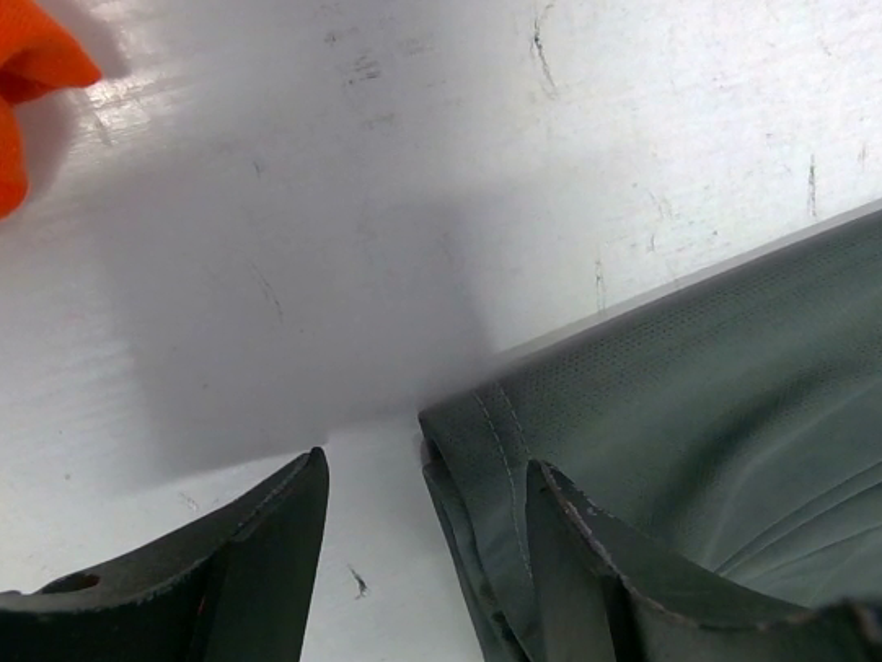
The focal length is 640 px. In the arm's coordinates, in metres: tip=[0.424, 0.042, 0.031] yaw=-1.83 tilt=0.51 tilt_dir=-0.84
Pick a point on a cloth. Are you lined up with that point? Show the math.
Cloth: pixel (2, 56)
Spot straight below the gripper: (406, 431)
Gap right in the picture ≈ -0.061 m
Gap up in the picture ≈ 0.085 m
Picture right, in the arm's axes = (cos(yaw), sin(yaw)) = (cos(-1.83), sin(-1.83)) = (-0.256, -0.967)
Picture up, in the arm's axes = (-sin(yaw), cos(yaw)) = (0.967, -0.256)
Move = gap right · picture right + gap up · picture up = -0.061 · (-0.256, -0.967) + 0.085 · (0.967, -0.256) = (0.098, 0.037) m
New position = tip + move = (0.424, 0.042) + (0.098, 0.037) = (0.522, 0.079) m
Length of the move = √(0.098² + 0.037²) = 0.105 m
Lined up (within 0.02 m)? 0.105 ≥ 0.02, so no
